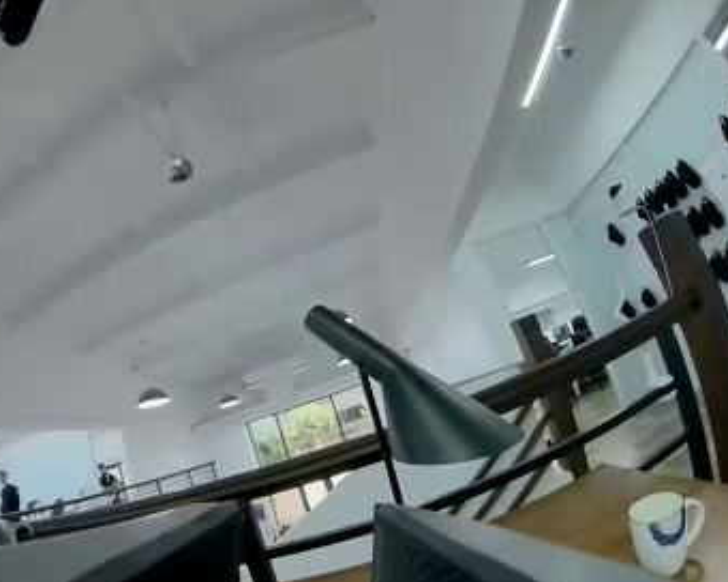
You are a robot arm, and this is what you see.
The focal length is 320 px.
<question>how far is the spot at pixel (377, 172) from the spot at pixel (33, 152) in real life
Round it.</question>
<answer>365 cm.</answer>
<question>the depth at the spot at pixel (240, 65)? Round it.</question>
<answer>226 cm.</answer>
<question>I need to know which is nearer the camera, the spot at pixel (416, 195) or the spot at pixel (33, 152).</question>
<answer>The spot at pixel (33, 152).</answer>
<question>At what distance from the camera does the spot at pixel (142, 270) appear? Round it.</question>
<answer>362 cm.</answer>
